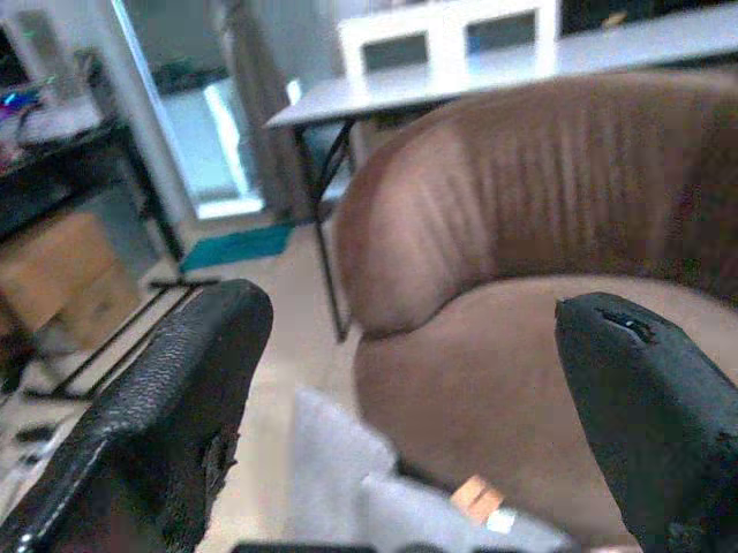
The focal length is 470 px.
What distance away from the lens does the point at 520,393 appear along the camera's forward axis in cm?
68.0

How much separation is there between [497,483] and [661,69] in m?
0.902

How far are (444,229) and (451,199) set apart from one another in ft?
0.199

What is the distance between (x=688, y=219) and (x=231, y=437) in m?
0.956

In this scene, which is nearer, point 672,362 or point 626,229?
point 672,362

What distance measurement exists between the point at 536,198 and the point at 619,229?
0.543ft

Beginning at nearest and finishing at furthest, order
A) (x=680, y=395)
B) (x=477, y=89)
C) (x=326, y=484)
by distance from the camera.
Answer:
1. (x=680, y=395)
2. (x=326, y=484)
3. (x=477, y=89)

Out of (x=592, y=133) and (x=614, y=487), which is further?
(x=592, y=133)

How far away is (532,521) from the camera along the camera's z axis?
0.566m

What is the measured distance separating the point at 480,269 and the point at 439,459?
432mm

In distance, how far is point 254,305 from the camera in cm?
9.2

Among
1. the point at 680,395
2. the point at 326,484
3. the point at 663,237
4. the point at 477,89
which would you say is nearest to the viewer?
the point at 680,395

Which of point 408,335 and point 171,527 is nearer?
point 171,527

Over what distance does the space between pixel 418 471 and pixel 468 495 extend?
102 mm

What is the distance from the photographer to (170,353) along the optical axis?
2.68 inches

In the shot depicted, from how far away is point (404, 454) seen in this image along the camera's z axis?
69.9cm

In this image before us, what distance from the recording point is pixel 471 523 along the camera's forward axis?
0.568 metres

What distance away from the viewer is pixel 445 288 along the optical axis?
936 mm

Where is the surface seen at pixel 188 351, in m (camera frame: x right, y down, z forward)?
(-0.028, 0.011, 0.069)

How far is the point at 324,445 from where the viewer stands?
0.726 meters

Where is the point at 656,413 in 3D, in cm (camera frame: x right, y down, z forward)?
(4.2, 2.0, 6.9)

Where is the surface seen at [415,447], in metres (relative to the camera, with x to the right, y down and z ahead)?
(0.059, 0.252, 0.686)

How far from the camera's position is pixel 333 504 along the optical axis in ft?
2.269
